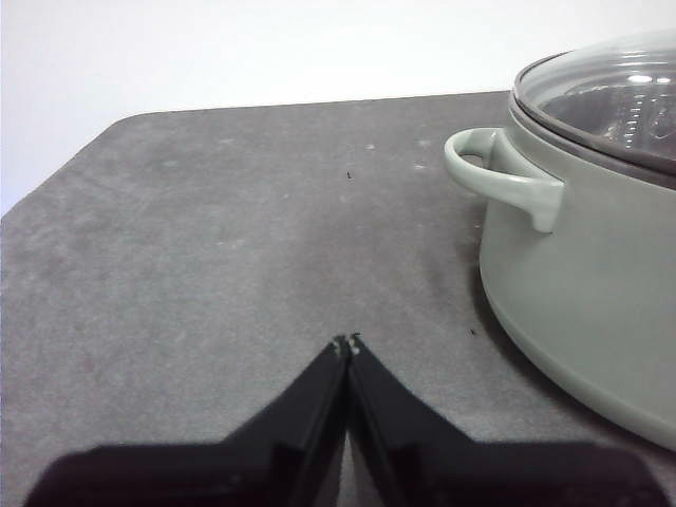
Query: Give an estimate of the distance between the spot at column 363, row 97 and the steamer near column 593, row 254. Answer in metres.
Result: 0.614 meters
Query: Give an estimate of the distance between the spot at column 621, row 385 and the spot at column 574, row 446. Answer in metres.
Result: 0.175 meters
Query: Give an estimate of the distance between the spot at column 54, row 325 and the spot at column 380, row 329. Answer in metres.
Result: 0.223 meters
Query: Give an estimate of the distance between the spot at column 409, row 75 and the spot at column 443, row 430. Answer in metres.
Result: 0.727 meters
